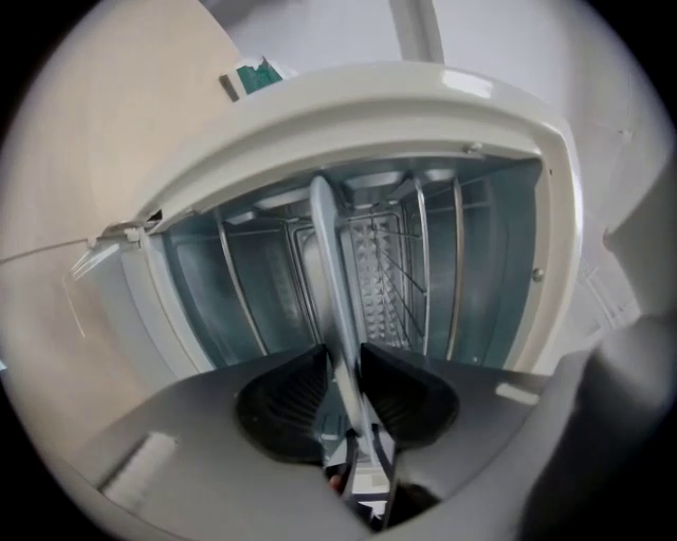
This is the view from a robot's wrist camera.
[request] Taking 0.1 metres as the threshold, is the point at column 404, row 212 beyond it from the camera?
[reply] Yes
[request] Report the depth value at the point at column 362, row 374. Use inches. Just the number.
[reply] 3.8
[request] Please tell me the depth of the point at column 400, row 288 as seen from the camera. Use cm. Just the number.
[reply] 30.5
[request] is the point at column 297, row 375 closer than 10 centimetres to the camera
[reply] Yes
